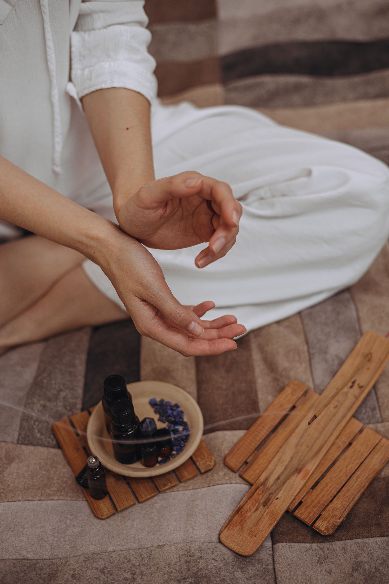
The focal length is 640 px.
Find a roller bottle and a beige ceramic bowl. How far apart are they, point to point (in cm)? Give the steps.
Roller bottle: pixel (96, 478), depth ≈ 66.7 cm
Beige ceramic bowl: pixel (146, 411), depth ≈ 74.2 cm
Gap across the image ≈ 7.2 cm
Depth gap = 74.2 - 66.7 = 7.5 cm
Total distance = √(gap across the image² + depth gap²) = √(7.2² + 7.5²) = 10.4 cm
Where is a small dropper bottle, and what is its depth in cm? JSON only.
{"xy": [125, 432], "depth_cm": 67.0}
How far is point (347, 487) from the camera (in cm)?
69.5
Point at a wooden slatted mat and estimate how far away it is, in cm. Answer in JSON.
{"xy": [119, 482], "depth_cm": 70.1}
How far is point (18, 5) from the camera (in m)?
0.694
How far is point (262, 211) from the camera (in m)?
0.800
